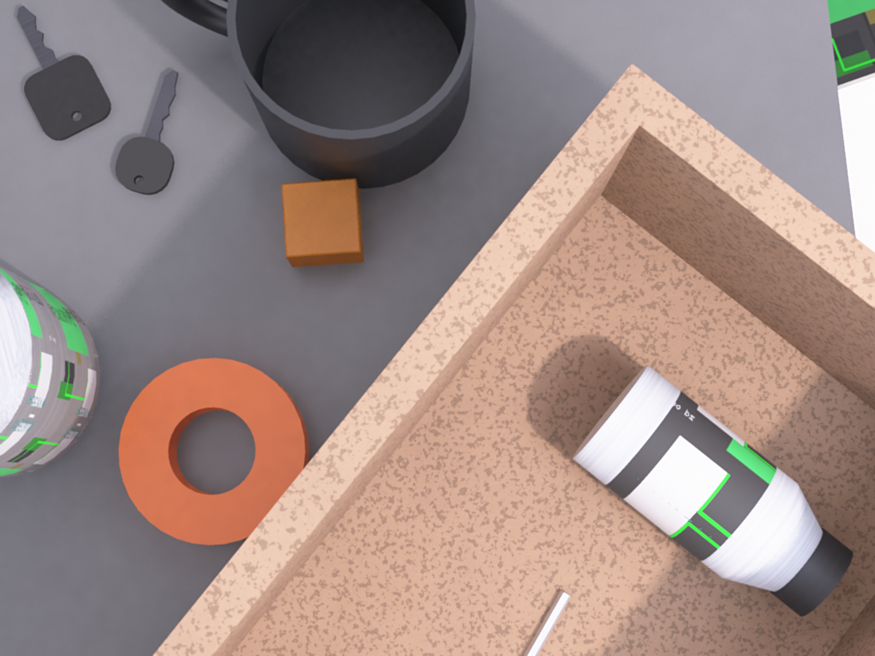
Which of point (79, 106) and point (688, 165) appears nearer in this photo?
point (688, 165)

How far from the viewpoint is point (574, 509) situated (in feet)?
1.953

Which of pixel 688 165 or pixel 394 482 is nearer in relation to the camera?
pixel 688 165

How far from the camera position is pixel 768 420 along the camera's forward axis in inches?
23.57

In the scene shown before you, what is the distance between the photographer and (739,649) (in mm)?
590

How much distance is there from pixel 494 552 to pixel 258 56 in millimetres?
205

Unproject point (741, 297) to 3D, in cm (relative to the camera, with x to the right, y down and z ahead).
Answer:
(11.3, -1.1, 59.1)

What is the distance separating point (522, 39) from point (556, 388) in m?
0.136

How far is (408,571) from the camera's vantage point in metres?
0.593

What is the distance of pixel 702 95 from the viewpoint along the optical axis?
0.615 m

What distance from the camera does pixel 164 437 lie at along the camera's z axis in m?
0.582

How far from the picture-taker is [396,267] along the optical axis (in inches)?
23.92

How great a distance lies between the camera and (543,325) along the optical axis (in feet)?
1.976

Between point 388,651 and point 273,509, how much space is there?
132mm

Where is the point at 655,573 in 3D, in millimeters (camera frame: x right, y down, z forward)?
(81, 91, 593)

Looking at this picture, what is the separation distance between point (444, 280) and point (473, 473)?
0.074 metres
